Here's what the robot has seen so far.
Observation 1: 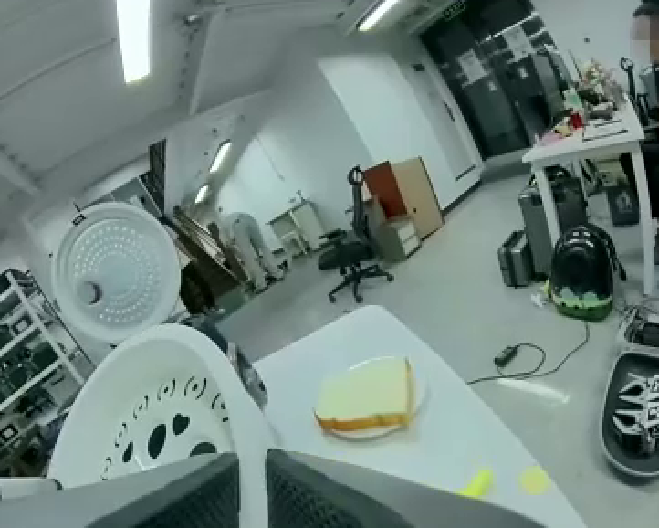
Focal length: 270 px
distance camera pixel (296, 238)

14.3 ft

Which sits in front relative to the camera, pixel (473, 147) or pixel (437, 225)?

pixel (437, 225)

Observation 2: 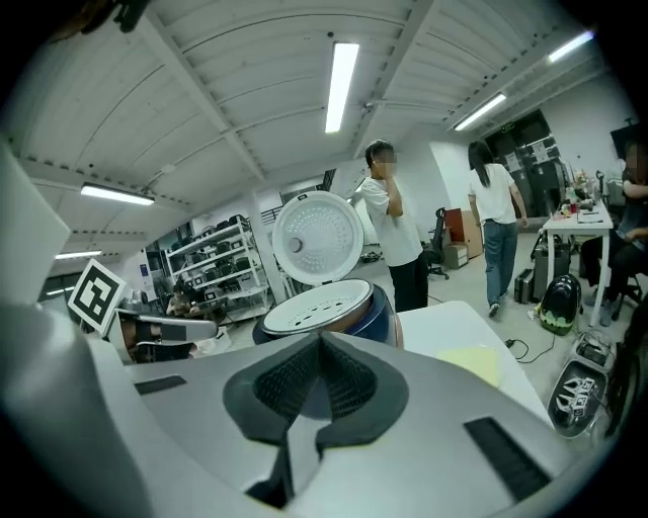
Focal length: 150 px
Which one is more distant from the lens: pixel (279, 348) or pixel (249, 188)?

pixel (249, 188)

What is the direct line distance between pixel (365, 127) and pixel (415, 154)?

4.4 ft

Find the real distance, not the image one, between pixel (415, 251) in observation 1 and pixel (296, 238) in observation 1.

6.4 ft

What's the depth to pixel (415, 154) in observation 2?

8.4 ft

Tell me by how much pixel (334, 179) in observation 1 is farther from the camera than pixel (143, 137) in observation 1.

3.3 ft

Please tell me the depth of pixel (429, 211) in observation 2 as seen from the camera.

9.2 ft

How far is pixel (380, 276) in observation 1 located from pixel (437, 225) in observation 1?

3.8 ft

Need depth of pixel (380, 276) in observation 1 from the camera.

9.3 ft

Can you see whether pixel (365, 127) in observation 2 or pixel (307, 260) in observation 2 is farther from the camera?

pixel (365, 127) in observation 2

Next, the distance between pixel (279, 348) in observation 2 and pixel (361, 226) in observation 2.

1.2 ft

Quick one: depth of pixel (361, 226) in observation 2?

1.3 ft

